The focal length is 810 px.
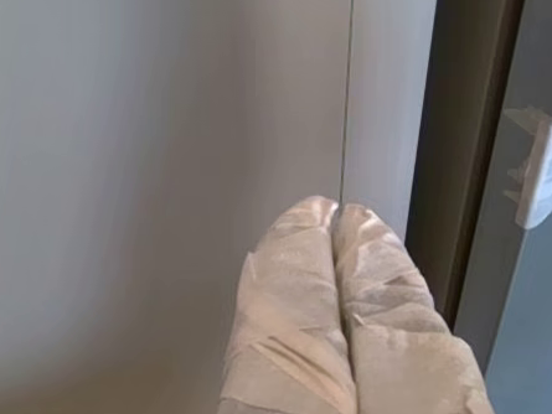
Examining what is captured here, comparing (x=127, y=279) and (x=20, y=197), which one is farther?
(x=127, y=279)

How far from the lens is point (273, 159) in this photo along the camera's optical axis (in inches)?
21.15

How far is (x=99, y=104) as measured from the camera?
44.1 cm

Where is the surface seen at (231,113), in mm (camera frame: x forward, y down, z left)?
(495, -56, 29)

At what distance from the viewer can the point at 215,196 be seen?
0.53 m

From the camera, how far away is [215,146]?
0.50 metres

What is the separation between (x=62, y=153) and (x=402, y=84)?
238mm

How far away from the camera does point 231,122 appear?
0.50m

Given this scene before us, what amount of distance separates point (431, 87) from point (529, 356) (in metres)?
0.27

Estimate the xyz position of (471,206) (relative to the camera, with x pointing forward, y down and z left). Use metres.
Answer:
(0.648, -0.001, -0.150)

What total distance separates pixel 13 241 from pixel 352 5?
0.24m

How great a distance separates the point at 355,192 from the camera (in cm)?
60.0

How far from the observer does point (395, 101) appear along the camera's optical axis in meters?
0.57

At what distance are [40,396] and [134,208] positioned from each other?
0.505 ft

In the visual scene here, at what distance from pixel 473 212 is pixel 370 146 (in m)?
0.12

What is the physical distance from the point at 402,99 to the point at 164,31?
19.8 cm

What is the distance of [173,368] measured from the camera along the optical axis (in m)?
0.60

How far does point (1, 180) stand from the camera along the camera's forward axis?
0.43 metres

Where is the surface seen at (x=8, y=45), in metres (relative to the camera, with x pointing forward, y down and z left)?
(0.395, -0.077, 0.130)
